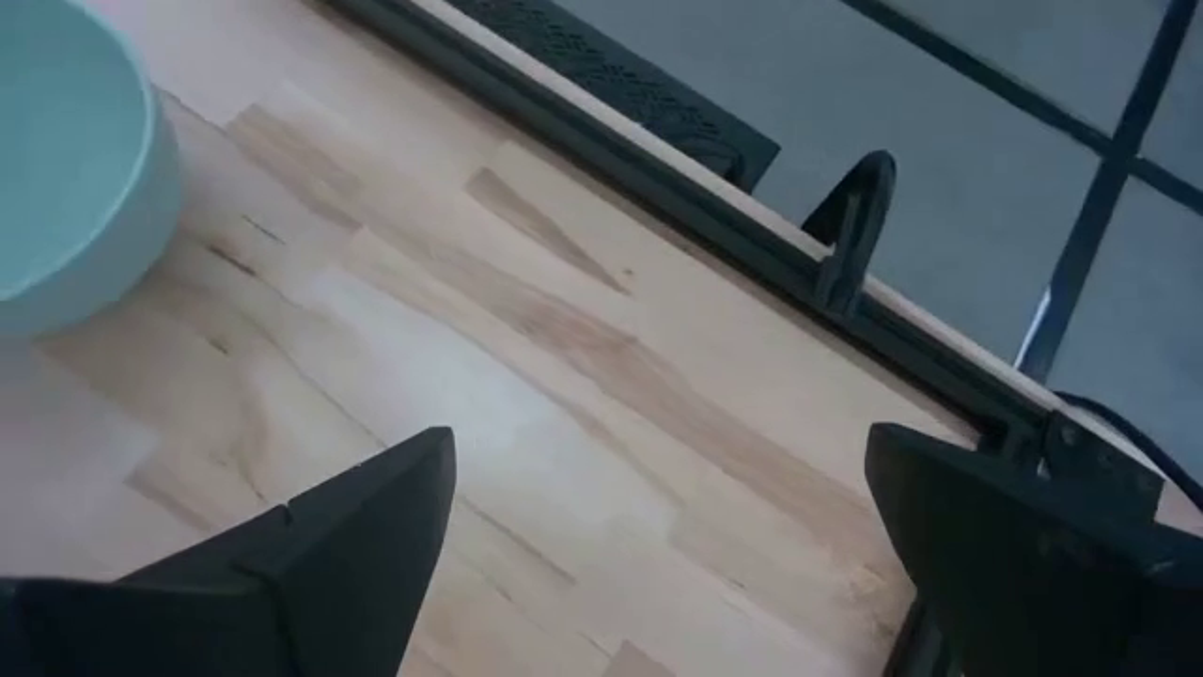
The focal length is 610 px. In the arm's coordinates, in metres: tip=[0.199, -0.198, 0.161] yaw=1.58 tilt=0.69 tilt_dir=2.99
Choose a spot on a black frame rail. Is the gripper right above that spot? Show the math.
Black frame rail: at (621, 170)
Spot straight below the gripper: (574, 507)
Gap right in the image ≈ 0.020 m
Gap up in the image ≈ 0.172 m
Image right, in the arm's axes = (cos(yaw), sin(yaw)) = (cos(1.58), sin(1.58)) = (-0.009, 1.000)
Image up, in the arm's axes = (-sin(yaw), cos(yaw)) = (-1.000, -0.009)
Move = gap right × image right + gap up × image up = 0.020 × (-0.009, 1.000) + 0.172 × (-1.000, -0.009) = (-0.172, 0.018) m
Target = tip + move = (0.199, -0.198) + (-0.172, 0.018) = (0.027, -0.180) m
Distance to move = √((-0.172)² + 0.018²) = 0.173 m
Lined up (within 0.02 m)? 0.173 ≥ 0.02, so no
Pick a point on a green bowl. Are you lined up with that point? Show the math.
Green bowl: at (68, 170)
Spot straight below the gripper: (574, 507)
Gap right in the image ≈ -0.248 m
Gap up in the image ≈ 0.151 m
Image right, in the arm's axes = (cos(yaw), sin(yaw)) = (cos(1.58), sin(1.58)) = (-0.009, 1.000)
Image up, in the arm's axes = (-sin(yaw), cos(yaw)) = (-1.000, -0.009)
Move = gap right × image right + gap up × image up = -0.248 × (-0.009, 1.000) + 0.151 × (-1.000, -0.009) = (-0.149, -0.249) m
Target = tip + move = (0.199, -0.198) + (-0.149, -0.249) = (0.050, -0.447) m
Distance to move = √((-0.149)² + (-0.249)²) = 0.290 m
Lined up (within 0.02 m)? 0.290 ≥ 0.02, so no
